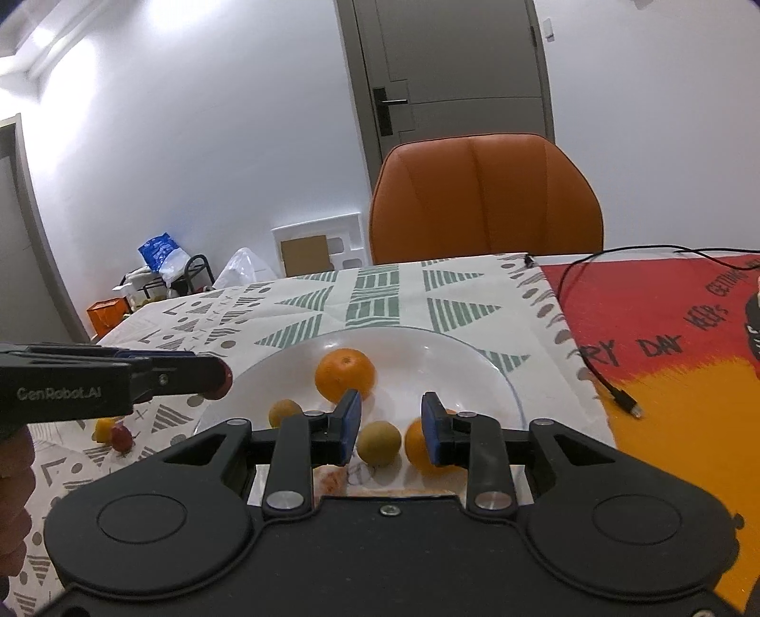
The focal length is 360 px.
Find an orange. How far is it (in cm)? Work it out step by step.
Location: (344, 369)
Endpoints: (314, 379), (375, 370)
Apparent size = √((375 - 314)² + (379 - 370)²) = 62 px
Actual size ≈ 4.5 cm
Distance from the camera = focal length × actual size / apparent size = 360 × 4.5 / 62 = 26.1 cm
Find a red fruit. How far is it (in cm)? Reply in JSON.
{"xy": [122, 442], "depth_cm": 23.3}
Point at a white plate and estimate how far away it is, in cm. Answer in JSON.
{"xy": [413, 360], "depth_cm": 25.7}
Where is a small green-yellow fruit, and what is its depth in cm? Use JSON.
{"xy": [378, 444], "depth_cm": 19.6}
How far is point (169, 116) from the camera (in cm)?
142.1
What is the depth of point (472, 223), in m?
0.70
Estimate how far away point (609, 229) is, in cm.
108.2
